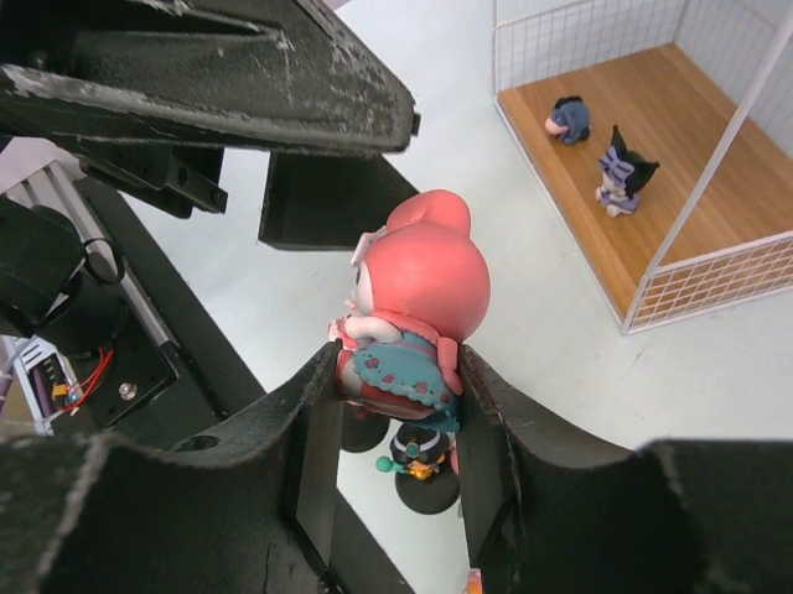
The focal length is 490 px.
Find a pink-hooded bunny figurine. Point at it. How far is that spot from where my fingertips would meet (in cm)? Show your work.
Where the fingertips would meet: pixel (398, 355), depth ≈ 14.9 cm
Pink-hooded bunny figurine: pixel (423, 284), depth ≈ 12.3 cm
Ahead = object depth - fingertip depth = 12.3 - 14.9 = -2.6 cm
Right of the fingertips ≈ 0.7 cm
Down from the fingertips ≈ -2.1 cm
Straight-line distance = √(ahead² + right² + down²) = √((-2.6)² + 0.7² + (-2.1)²) = 3.4 cm
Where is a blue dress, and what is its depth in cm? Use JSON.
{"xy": [400, 368], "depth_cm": 11.4}
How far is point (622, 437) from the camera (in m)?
0.321
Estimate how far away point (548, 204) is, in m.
0.434
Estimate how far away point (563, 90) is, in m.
0.488
